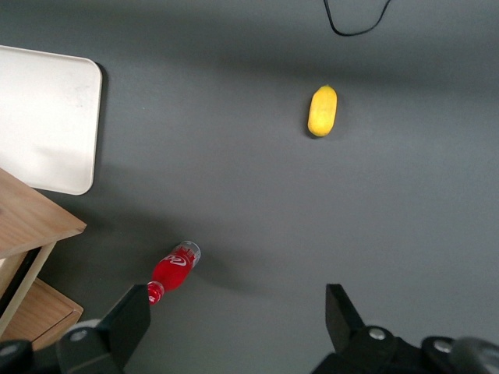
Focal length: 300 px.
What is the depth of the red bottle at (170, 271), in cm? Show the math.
Actual span: about 5.1 cm
Edge pixels: (160, 261), (181, 282)
Span in pixels = sqrt((181 - 160)^2 + (282 - 261)^2) = 30 px
Distance = focal length * actual span / span in pixels = 300 * 5.1 / 30 = 51.0 cm
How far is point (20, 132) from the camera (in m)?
0.609
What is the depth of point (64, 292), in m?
0.646
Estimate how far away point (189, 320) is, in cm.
63.5
